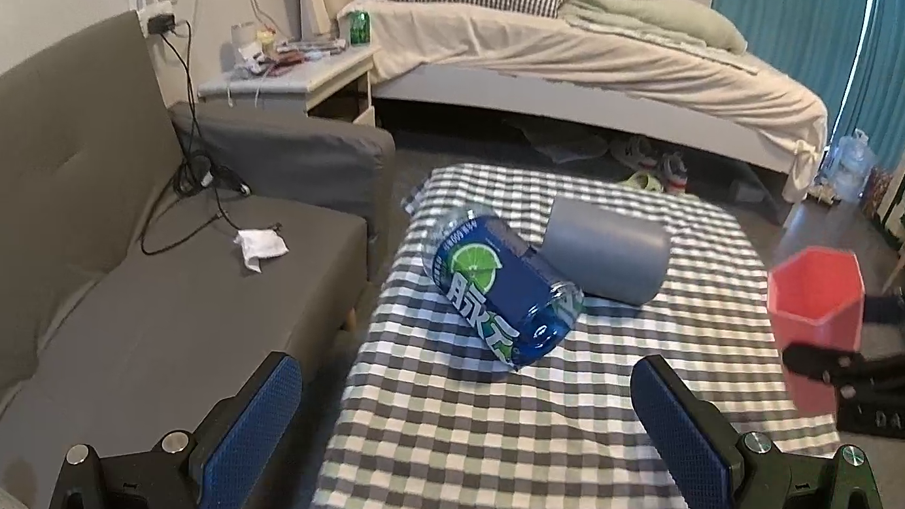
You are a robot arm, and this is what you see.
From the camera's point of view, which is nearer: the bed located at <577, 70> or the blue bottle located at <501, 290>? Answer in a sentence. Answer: When the bed located at <577, 70> and the blue bottle located at <501, 290> are compared by distance to the camera, the closer is the blue bottle.
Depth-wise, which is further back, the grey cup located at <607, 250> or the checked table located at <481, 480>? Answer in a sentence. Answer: For the grey cup located at <607, 250> versus the checked table located at <481, 480>, the deeper object is the grey cup.
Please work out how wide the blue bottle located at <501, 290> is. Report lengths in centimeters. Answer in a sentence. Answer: The true width of the blue bottle located at <501, 290> is 6.6 centimeters.
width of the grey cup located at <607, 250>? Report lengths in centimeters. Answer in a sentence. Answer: Side to side, the width of the grey cup located at <607, 250> is about 6.9 centimeters.
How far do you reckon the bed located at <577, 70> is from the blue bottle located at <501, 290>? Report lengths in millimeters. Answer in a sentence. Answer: The actual distance between the bed located at <577, 70> and the blue bottle located at <501, 290> is close to 1221 millimeters.
